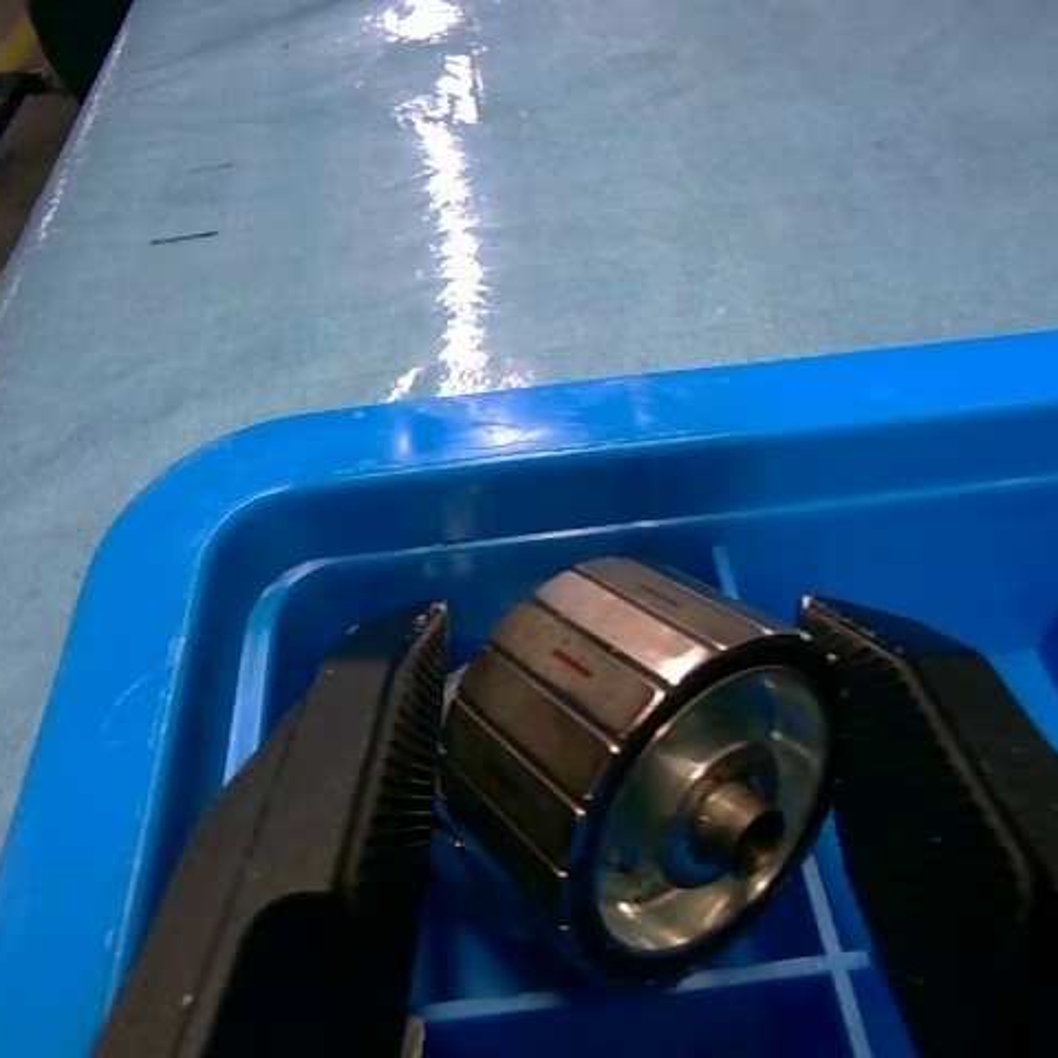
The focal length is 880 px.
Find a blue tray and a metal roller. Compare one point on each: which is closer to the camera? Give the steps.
Blue tray: at (1023, 494), depth ≈ 10.2 cm
Metal roller: at (640, 726), depth ≈ 8.0 cm
Depths: 8.0 < 10.2
Answer: metal roller
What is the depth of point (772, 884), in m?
0.094
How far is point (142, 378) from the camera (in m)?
0.201
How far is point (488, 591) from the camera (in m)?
0.112
